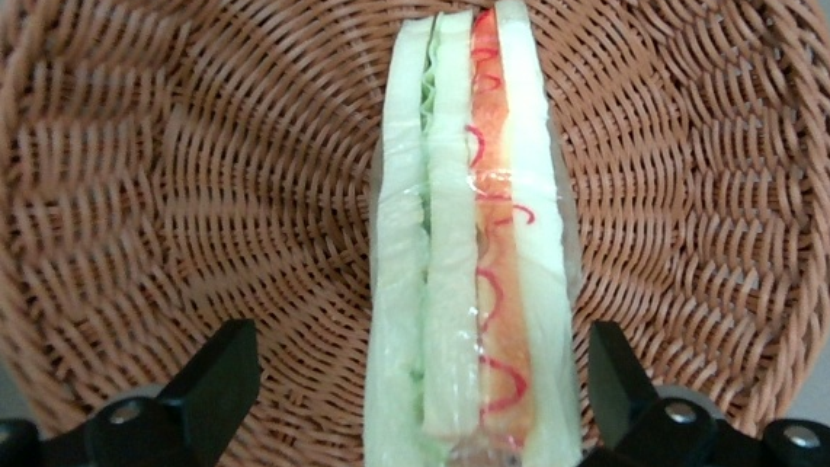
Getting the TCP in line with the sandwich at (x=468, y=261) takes 0 in right and 1 in up.
